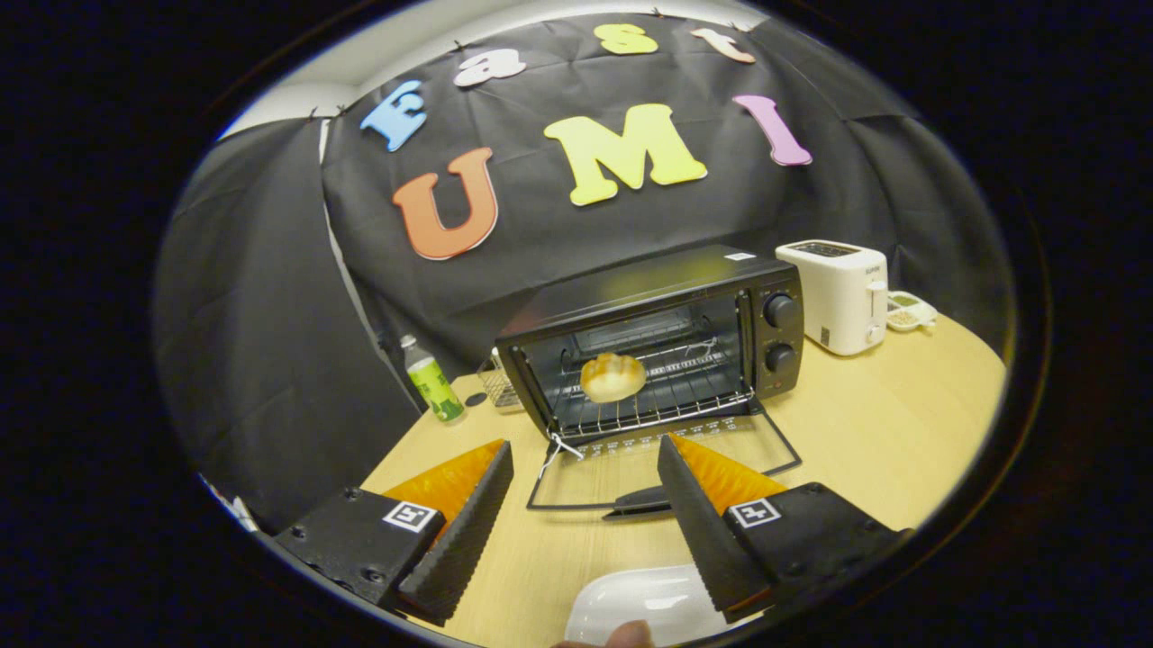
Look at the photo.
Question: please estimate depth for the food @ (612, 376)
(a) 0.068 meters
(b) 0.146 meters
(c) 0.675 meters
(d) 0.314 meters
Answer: d

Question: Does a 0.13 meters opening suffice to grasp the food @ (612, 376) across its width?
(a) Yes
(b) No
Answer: a

